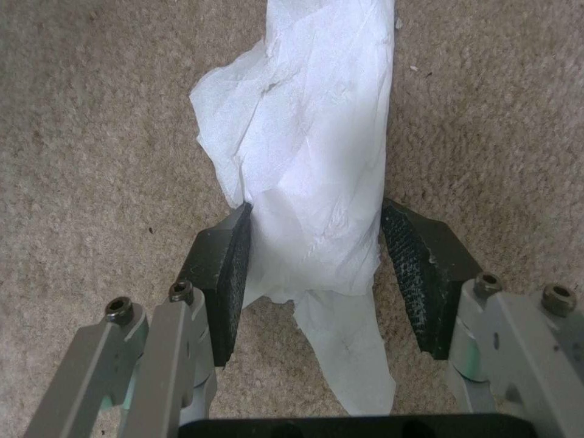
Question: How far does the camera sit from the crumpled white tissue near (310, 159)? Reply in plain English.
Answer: Looks like 110 mm.

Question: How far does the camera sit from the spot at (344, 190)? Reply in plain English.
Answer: Looks like 111 mm.

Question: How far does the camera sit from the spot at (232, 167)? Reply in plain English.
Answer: Looks like 118 mm.

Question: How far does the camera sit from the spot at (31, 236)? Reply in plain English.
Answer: Looks like 132 mm.

